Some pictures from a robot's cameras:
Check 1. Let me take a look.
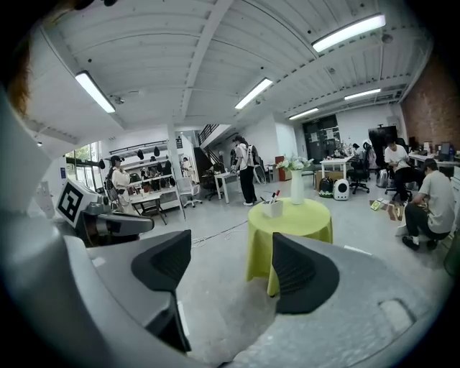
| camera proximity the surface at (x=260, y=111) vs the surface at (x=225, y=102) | the surface at (x=225, y=102) |
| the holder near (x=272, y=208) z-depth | 1.9 feet |
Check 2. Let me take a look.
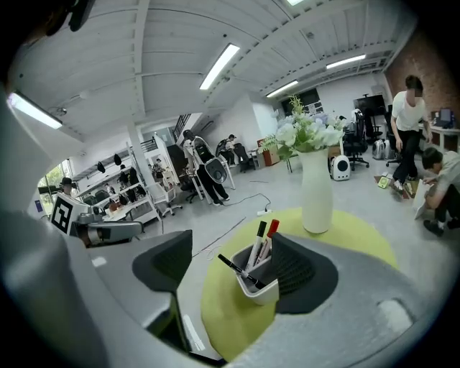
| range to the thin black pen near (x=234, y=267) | 0.6 feet |
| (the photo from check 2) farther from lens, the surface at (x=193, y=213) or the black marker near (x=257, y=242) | the surface at (x=193, y=213) |
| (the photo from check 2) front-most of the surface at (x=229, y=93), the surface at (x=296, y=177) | the surface at (x=296, y=177) |
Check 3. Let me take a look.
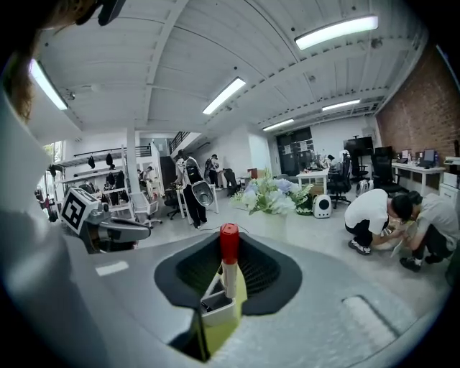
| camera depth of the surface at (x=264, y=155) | 14.6 feet |
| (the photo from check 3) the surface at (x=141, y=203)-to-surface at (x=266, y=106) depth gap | 2.8 feet |
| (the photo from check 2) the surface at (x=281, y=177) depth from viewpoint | 8.0 feet |
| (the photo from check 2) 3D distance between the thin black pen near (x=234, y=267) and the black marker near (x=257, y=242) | 0.3 feet |
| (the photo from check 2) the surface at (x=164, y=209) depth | 8.8 feet |
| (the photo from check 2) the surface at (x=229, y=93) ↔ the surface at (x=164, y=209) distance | 13.4 feet |
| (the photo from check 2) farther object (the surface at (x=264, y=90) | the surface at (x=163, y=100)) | the surface at (x=264, y=90) |
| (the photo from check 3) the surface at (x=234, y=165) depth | 14.7 feet |
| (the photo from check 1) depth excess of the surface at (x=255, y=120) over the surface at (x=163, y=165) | 6.2 feet |
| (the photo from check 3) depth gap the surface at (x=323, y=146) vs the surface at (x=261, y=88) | 5.4 feet |
